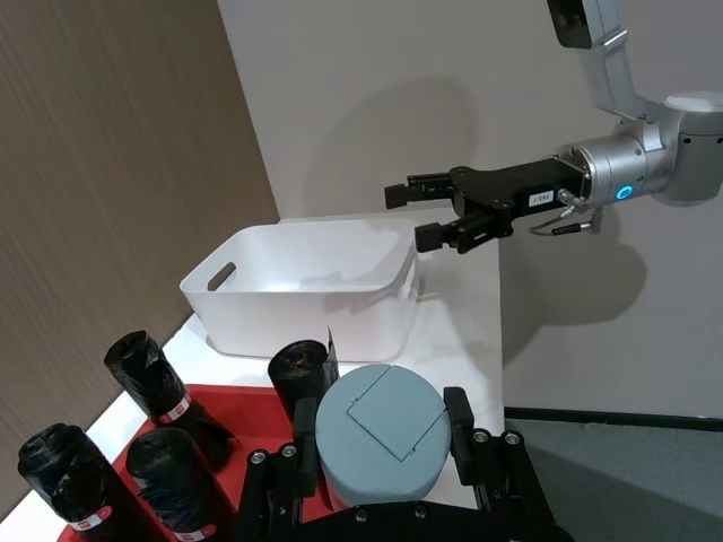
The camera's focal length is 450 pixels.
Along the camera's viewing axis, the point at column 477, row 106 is 863 mm out.
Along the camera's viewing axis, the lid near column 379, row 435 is 162 mm out.
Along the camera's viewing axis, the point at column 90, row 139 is 571 mm out.
